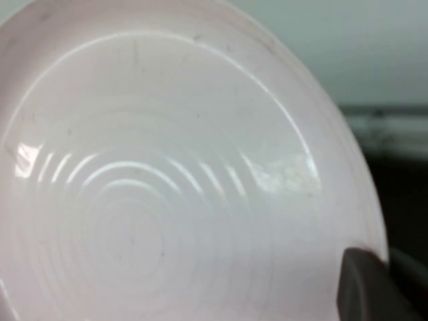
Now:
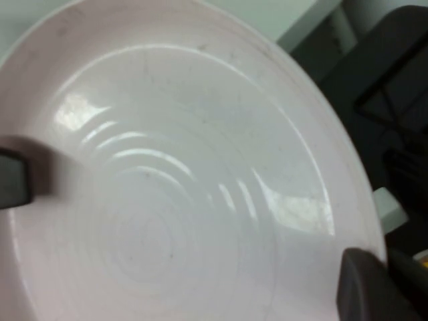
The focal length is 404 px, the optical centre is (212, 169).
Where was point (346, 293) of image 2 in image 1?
on the gripper
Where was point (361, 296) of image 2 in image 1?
on the gripper
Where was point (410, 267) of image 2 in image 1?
on the gripper
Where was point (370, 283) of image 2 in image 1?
on the gripper
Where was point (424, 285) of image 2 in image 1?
on the gripper
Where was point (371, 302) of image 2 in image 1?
on the gripper
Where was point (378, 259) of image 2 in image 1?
on the gripper
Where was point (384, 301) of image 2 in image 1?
on the gripper
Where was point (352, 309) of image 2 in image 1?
on the gripper
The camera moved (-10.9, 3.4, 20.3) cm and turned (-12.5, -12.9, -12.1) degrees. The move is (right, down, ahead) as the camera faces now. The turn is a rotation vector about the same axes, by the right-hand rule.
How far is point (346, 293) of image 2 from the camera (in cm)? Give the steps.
In image 1: it moves with the camera, so can't triangulate
Estimated depth ≈ 11.1 cm
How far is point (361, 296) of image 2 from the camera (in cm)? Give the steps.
In image 1: it moves with the camera, so can't triangulate
Estimated depth ≈ 9.3 cm
